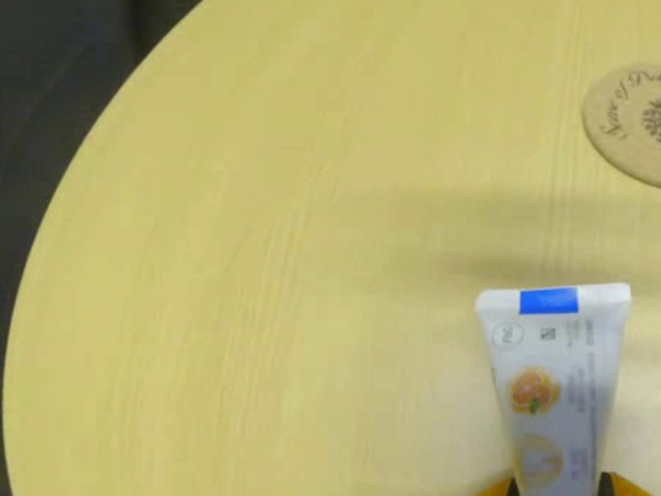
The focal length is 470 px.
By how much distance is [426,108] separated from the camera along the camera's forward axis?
10.17 inches

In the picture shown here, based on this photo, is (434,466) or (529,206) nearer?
(434,466)

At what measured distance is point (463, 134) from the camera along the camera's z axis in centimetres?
23.9

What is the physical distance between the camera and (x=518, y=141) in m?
0.223

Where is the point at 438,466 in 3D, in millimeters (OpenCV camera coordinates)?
(38, 104, 171)

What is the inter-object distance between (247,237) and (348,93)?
120 mm

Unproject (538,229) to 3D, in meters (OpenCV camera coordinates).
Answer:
(0.096, -0.011, 0.197)

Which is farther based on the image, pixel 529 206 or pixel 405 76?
pixel 405 76

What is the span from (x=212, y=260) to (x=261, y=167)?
0.070m

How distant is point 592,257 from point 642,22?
0.718 feet

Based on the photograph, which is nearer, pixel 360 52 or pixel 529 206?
pixel 529 206

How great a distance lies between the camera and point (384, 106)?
0.892 ft

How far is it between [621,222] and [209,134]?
0.946 feet

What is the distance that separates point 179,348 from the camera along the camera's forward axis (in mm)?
255

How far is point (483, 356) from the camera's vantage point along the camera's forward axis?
0.599ft

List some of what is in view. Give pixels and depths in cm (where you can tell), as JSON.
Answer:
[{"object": "pale wooden table", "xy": [241, 344], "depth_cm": 23.8}, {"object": "white toothpaste tube", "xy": [555, 387]}]

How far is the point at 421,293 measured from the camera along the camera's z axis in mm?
208

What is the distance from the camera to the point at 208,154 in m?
0.320
